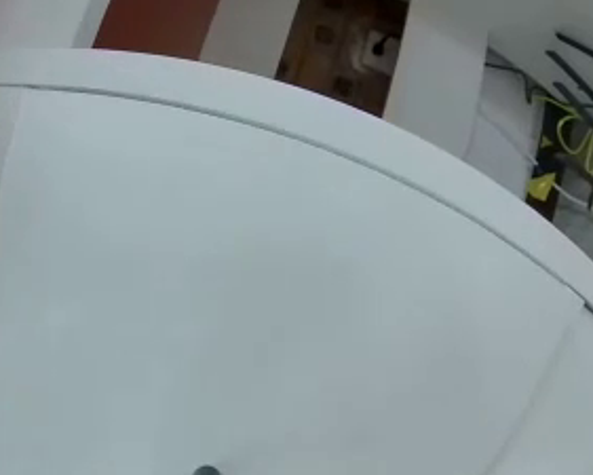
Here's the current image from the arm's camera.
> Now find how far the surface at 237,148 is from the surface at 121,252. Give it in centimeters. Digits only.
4.4
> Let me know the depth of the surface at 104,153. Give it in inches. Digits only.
3.3
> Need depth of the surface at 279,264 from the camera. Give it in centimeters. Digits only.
9.3
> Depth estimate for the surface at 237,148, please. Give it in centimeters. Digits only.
9.2
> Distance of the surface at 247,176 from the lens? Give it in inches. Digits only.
3.6
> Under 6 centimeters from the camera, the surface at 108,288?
no
